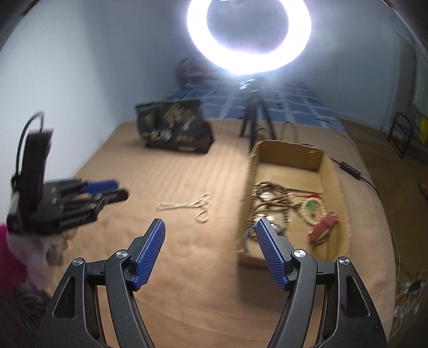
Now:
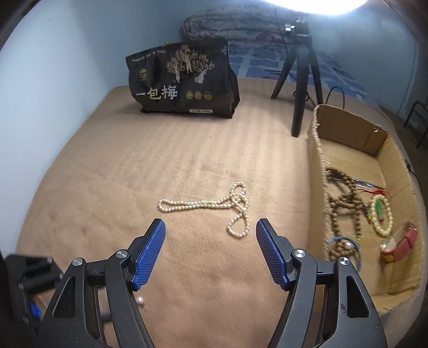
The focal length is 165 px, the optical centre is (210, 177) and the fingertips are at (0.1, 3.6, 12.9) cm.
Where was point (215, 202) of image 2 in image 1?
[190, 204]
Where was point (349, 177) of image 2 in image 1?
[282, 187]
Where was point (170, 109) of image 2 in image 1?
[166, 146]
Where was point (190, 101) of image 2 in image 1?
[179, 142]
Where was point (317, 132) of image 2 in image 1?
[253, 159]
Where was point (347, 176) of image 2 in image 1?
[279, 186]
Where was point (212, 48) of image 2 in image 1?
[194, 106]
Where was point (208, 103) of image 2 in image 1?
[191, 144]
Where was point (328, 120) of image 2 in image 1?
[267, 150]
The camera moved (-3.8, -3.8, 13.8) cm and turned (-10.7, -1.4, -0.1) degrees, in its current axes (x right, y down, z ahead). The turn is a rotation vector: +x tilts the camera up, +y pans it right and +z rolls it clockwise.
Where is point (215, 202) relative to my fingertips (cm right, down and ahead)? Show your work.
Same point in image 1: (190, 204)
Lens distortion: small
Corrected for the turn = (190, 204) rotated by (10.7, 1.4, 0.1) degrees = (194, 173)
Parallax in y = 173 − 202 = -29 px
Pixels from centre = 173 − 177 = -4 px
Depth = (focal length × move down − pixels from centre × move ahead) / parallax = (165 × (-3.8) − (-4) × 13.8) / (-29) = (-627 − (-55.2)) / (-29) = -571.8 / (-29) = 19.7 cm
Right of the camera = (x − centre x) × depth / focal length = (215 − 210) × 19.7 / 165 = 0.6 cm
Down from the camera = (y − centre y) × depth / focal length = (202 − 177) × 19.7 / 165 = 3.0 cm
From the fingertips = (right, down, depth) − fingertips = (0.6, 3.0, 19.7) − (0.1, 3.6, 12.9) = (0.5, -0.6, 6.8) cm
Would the fingertips close on that exact spot? no
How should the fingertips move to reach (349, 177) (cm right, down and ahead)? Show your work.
Same point in image 1: (282, 187)
Lens distortion: too large to triangulate
Depth ≈ 16.7 cm
Right of the camera ≈ 19.1 cm
Down from the camera ≈ -0.1 cm
From the fingertips = (right, down, depth) − fingertips = (19.1, -0.1, 16.7) − (0.1, 3.6, 12.9) = (19.0, -3.7, 3.8) cm
Would the fingertips close on that exact spot? no
